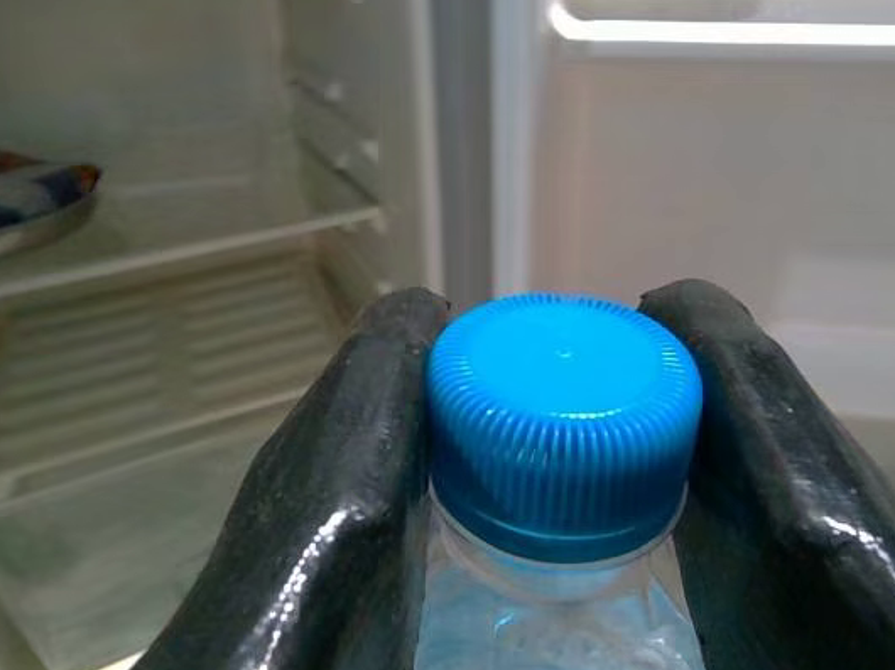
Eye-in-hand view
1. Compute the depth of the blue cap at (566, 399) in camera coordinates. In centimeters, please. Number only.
6.8
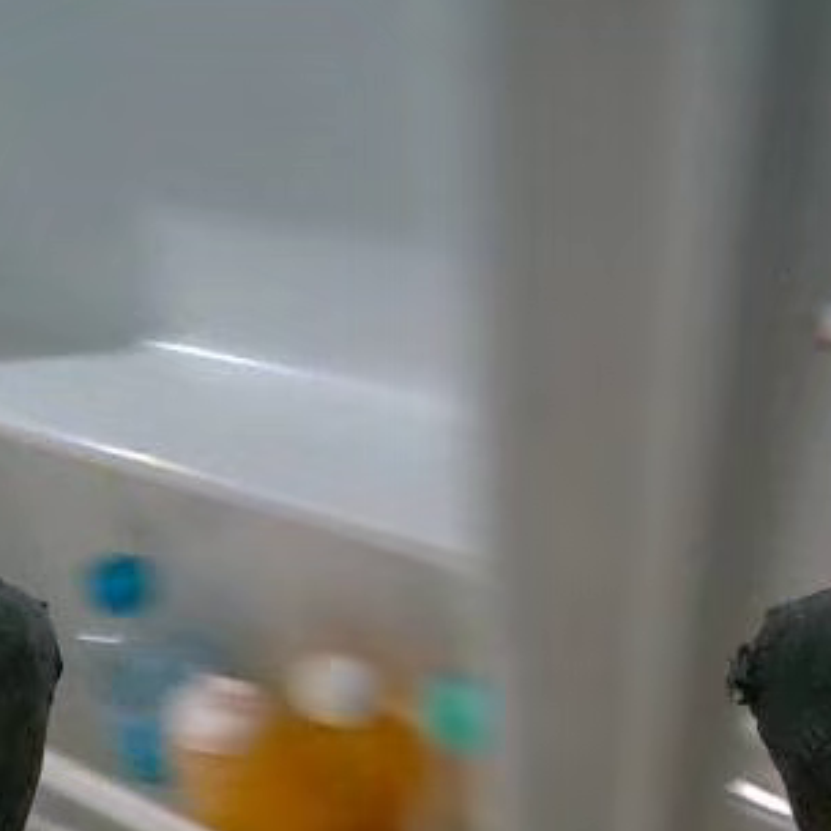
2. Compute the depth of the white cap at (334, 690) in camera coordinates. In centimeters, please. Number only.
47.7
